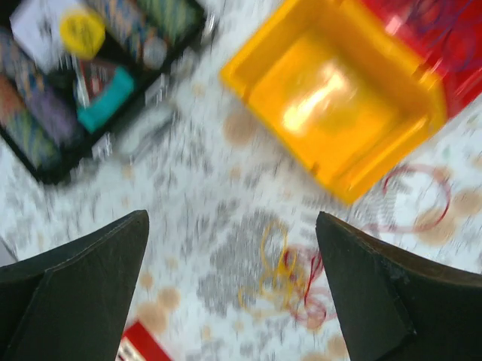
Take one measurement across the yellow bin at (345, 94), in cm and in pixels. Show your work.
Actual size ≈ 17.7 cm
Opposite edges: (272, 16), (403, 156)
Apparent size = sqrt((403 - 272)^2 + (156 - 16)^2) = 192 px
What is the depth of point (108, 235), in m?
0.10
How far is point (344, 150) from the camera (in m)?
0.32
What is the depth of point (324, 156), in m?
0.33
